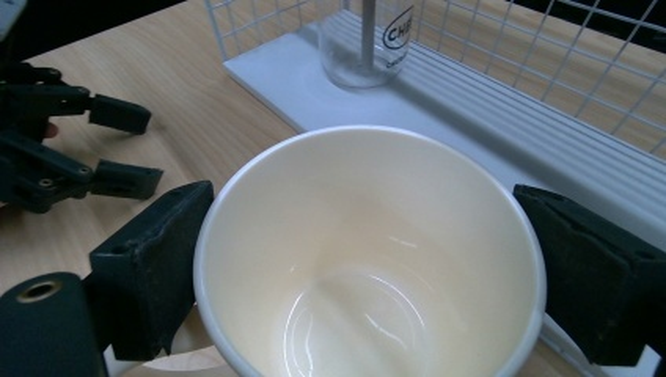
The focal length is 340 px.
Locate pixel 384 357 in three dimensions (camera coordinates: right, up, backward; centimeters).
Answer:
(1.7, -5.4, -10.9)

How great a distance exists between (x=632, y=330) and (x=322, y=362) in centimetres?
8.0

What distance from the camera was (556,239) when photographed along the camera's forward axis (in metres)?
0.077

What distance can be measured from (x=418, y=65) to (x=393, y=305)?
234 millimetres

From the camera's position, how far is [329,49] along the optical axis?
0.848ft

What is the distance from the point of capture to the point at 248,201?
0.312ft

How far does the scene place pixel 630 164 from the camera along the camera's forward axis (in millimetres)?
219

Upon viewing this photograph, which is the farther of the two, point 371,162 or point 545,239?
point 371,162

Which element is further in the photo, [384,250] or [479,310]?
[384,250]

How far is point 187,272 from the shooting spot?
79 millimetres

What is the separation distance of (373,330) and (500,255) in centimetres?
5.2

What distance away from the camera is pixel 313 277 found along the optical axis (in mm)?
132

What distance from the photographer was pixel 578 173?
0.216m

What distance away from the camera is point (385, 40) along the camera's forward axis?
0.240 metres

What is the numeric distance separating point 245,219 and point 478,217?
0.064 metres

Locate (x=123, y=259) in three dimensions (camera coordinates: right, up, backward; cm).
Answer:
(-3.7, -1.3, -5.9)

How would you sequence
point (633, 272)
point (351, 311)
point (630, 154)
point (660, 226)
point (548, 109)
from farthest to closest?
point (548, 109) → point (630, 154) → point (660, 226) → point (351, 311) → point (633, 272)

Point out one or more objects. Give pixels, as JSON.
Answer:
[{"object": "glass", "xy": [365, 47]}]
